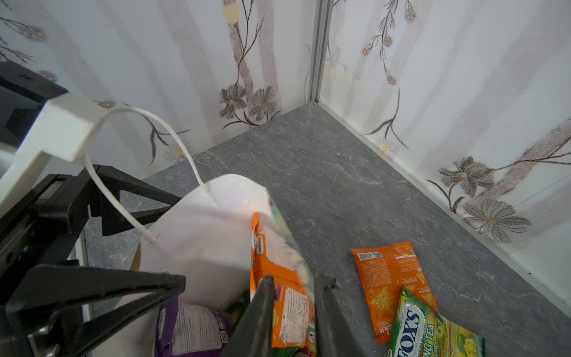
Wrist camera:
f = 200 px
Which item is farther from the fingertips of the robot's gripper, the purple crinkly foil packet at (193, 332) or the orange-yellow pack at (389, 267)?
the orange-yellow pack

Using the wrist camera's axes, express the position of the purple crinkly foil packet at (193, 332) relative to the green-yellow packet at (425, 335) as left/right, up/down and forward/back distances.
left by 0.314 meters / up by 0.097 meters / back by 0.124 meters

